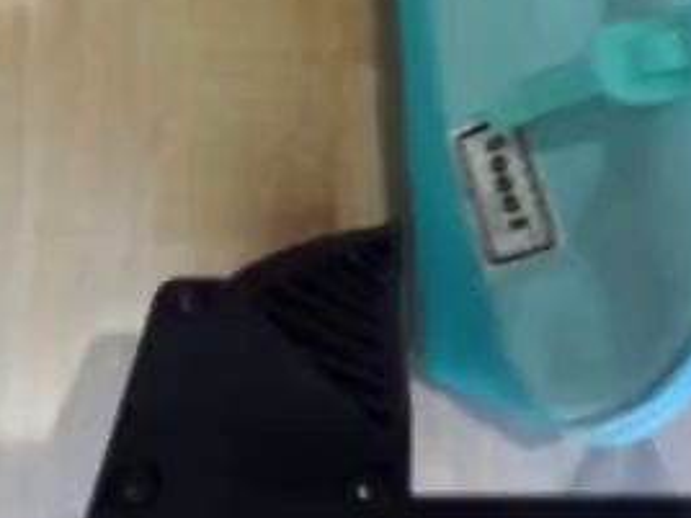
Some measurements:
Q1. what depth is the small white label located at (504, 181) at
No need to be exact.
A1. 214 millimetres.

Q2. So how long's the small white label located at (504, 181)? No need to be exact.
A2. 31 millimetres.

